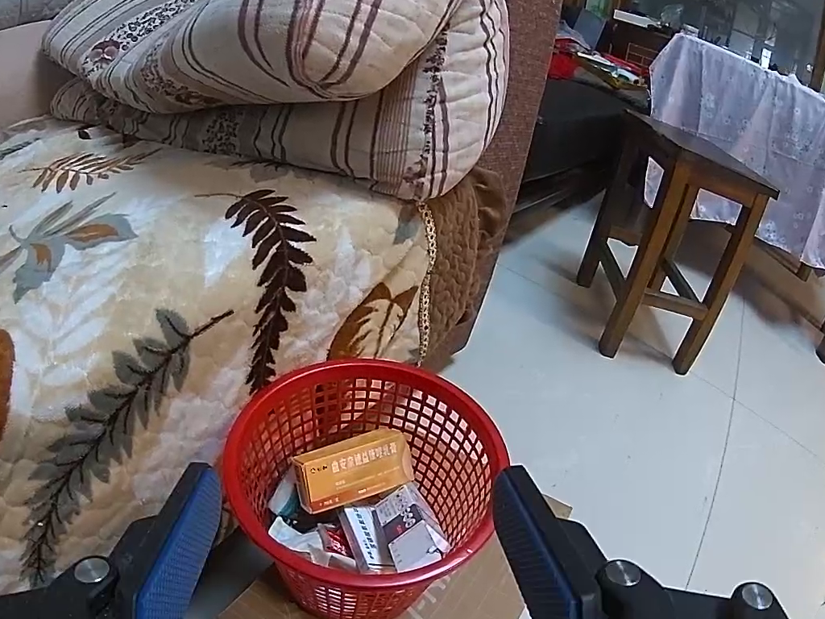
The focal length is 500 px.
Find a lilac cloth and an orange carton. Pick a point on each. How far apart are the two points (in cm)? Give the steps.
Lilac cloth: pixel (748, 96), depth ≈ 97.6 cm
Orange carton: pixel (371, 463), depth ≈ 41.8 cm
Difference in the image plane ≈ 141.3 cm
Depth difference = 97.6 - 41.8 = 55.8 cm
Distance = √(difference in the image plane² + depth difference²) = √(141.3² + 55.8²) = 151.9 cm
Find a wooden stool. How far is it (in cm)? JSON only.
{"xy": [694, 165], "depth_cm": 69.4}
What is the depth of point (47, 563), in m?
0.275
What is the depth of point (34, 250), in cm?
33.4
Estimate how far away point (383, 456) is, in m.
0.425
